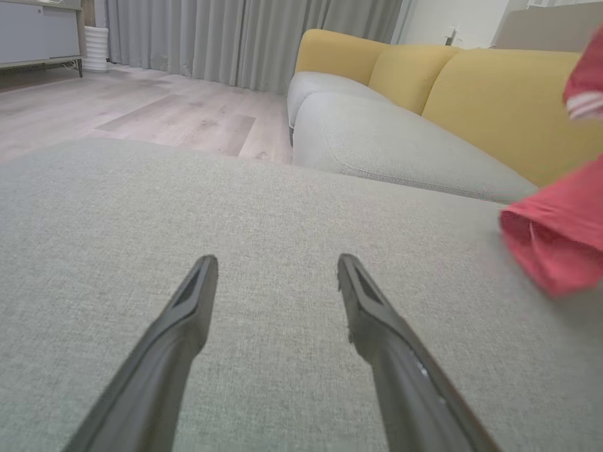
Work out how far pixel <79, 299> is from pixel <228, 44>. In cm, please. About 377.4 centimetres
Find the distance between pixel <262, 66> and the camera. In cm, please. About 342.9 centimetres
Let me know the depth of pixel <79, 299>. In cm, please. About 17.3 centimetres
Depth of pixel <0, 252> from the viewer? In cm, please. About 19.0 centimetres
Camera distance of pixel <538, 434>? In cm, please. About 17.0 centimetres
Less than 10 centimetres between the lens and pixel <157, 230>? No
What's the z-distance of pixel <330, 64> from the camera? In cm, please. About 263.1 centimetres
